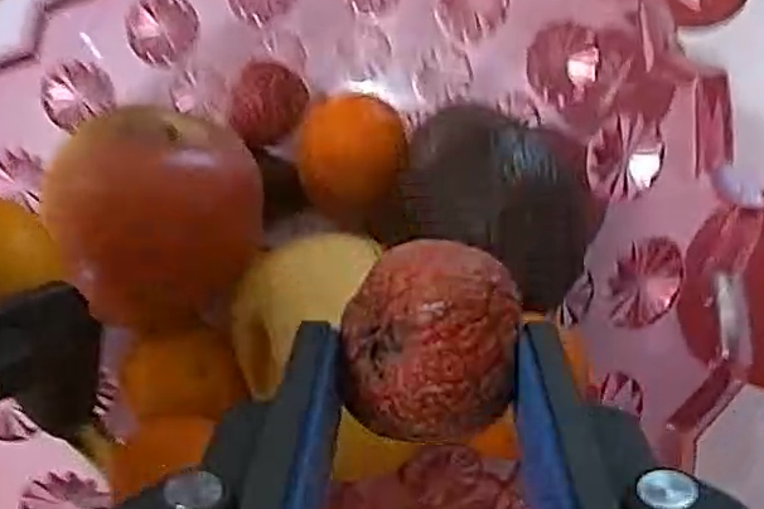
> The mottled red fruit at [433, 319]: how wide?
approx. 2.6 centimeters
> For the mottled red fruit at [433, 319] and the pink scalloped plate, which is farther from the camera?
the pink scalloped plate
